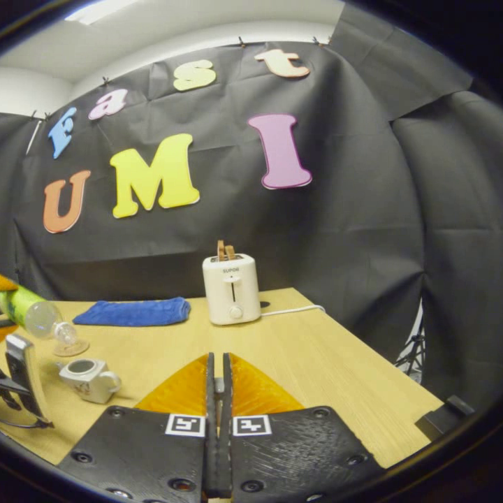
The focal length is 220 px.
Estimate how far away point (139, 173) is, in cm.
76.9
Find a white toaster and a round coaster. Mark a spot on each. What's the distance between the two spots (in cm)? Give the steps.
White toaster: pixel (230, 274), depth: about 49.7 cm
Round coaster: pixel (63, 350), depth: about 35.8 cm
Difference in the image plane: about 41.9 cm
Depth difference = 49.7 - 35.8 = 13.9 cm
Straight-line distance = sqrt(difference in the image plane^2 + depth difference^2) = sqrt(41.9^2 + 13.9^2) = 44.1 cm
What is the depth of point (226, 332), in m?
0.477
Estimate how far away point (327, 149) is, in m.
0.599
